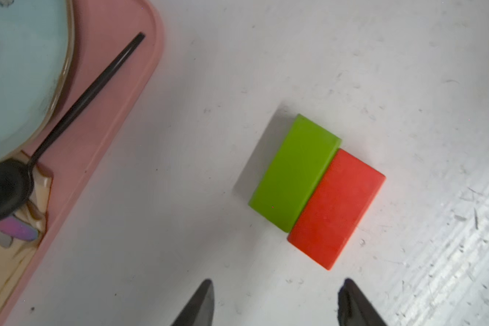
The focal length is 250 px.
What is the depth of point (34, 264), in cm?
22.1
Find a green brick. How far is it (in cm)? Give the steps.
Position in the image: (304, 156)
Edges: (267, 219), (321, 126)
Apparent span = sqrt((321 - 267)^2 + (219 - 126)^2) = 108 px
Actual span ≈ 6.0 cm
Distance = focal length * actual span / apparent span = 250 * 6.0 / 108 = 13.9 cm
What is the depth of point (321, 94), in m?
0.170
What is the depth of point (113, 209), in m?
0.208
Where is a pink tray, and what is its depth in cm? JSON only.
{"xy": [114, 13], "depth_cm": 20.7}
